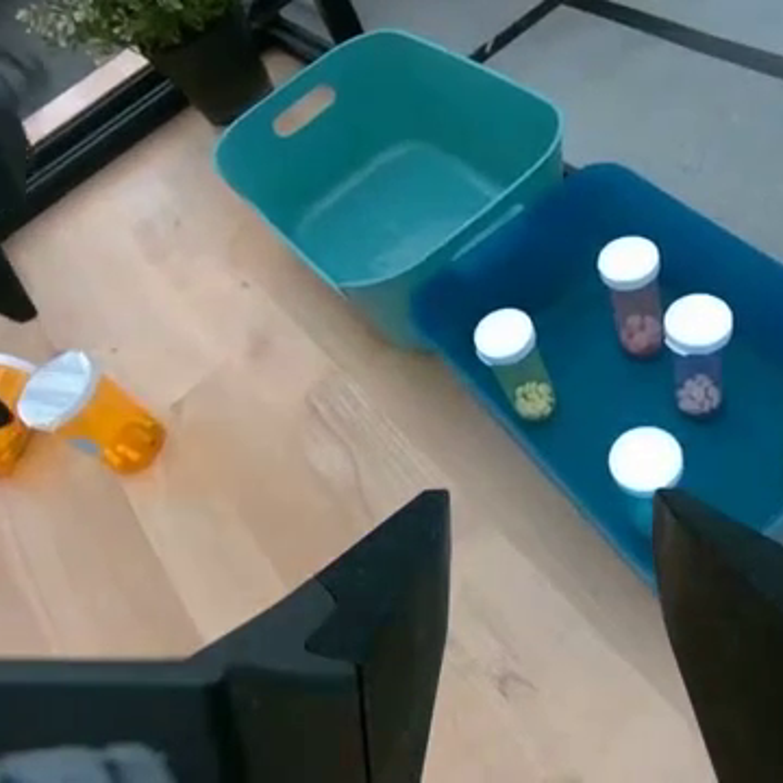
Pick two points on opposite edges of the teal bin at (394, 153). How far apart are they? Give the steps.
Physical size ≈ 16.8 cm
Edge pixels: (305, 260), (482, 65)
Size in the image = √((482 − 305)² + (260 − 65)²) = 263 px
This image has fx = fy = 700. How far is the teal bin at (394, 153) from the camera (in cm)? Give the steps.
Depth = focal length × physical size ÷ size in the image = 700 × 16.8 ÷ 263 = 44.7 cm
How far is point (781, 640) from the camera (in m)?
0.068
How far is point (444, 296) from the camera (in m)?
0.337
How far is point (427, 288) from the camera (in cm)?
32.9
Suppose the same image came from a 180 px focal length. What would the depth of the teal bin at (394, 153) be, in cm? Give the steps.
Depth = focal length × physical size ÷ size in the image = 180 × 16.8 ÷ 263 = 11.5 cm
